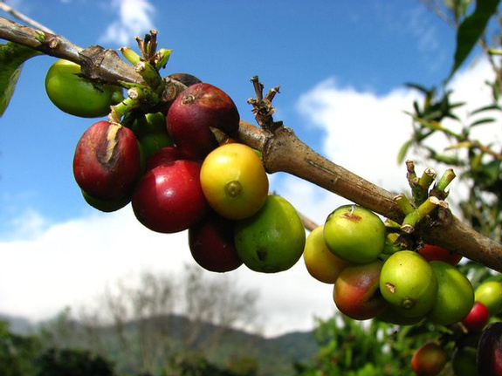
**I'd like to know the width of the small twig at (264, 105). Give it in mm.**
6

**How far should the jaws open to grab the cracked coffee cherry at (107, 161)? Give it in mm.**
12

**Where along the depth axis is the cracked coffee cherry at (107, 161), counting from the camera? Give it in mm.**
141

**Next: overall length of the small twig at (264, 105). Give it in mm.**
11

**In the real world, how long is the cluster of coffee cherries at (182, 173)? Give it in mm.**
58

